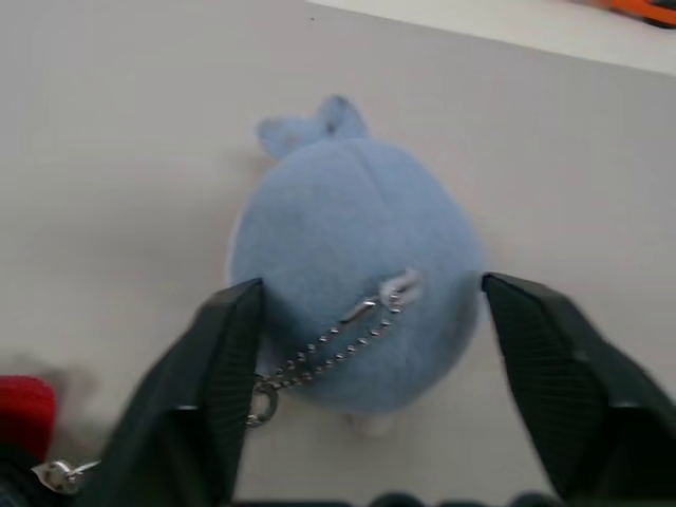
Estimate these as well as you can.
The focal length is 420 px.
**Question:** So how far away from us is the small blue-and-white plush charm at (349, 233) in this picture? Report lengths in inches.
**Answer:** 3.7

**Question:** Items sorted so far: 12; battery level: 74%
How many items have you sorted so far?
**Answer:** 12 items

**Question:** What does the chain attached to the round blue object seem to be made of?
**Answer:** It seems to be made of metal.

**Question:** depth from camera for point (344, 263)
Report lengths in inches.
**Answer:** 3.7

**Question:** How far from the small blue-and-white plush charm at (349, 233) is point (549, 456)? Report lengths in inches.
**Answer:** 2.3

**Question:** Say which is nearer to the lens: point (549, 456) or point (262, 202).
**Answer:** point (549, 456)

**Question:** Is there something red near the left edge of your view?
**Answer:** Yes, there is.

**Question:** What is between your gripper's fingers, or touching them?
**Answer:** A round, soft-looking blue plush toy is between the fingers, and they seem to be touching or nearly touching it.

